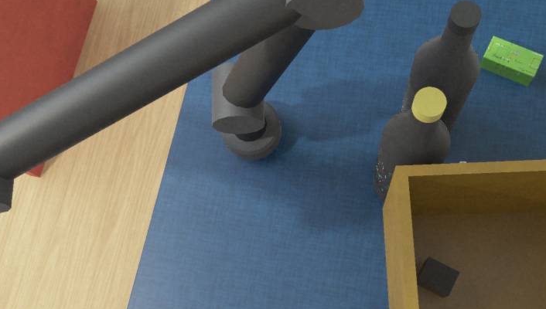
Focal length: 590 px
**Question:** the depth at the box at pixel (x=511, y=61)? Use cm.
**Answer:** 84.0 cm

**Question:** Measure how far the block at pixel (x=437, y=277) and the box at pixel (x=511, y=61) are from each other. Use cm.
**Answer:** 33.0 cm

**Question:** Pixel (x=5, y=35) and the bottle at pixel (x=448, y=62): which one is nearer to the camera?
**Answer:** the bottle at pixel (x=448, y=62)

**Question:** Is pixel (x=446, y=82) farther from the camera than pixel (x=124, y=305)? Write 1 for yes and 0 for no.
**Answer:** 0

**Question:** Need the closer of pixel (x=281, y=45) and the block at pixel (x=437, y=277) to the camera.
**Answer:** pixel (x=281, y=45)

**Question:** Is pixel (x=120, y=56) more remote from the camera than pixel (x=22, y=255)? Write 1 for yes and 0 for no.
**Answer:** 0

